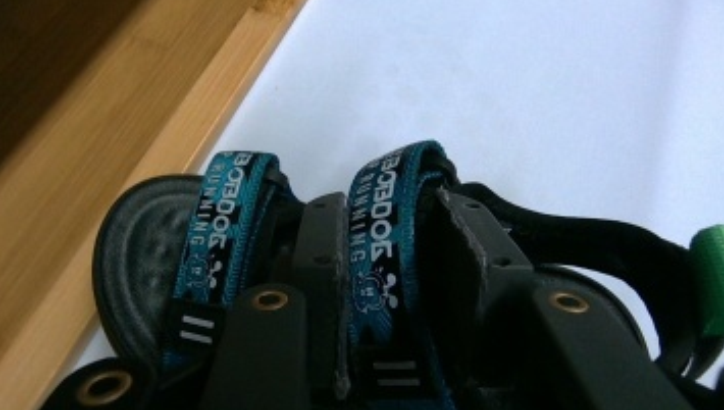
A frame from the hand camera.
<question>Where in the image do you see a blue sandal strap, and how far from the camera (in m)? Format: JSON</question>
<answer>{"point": [384, 229], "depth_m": 0.086}</answer>
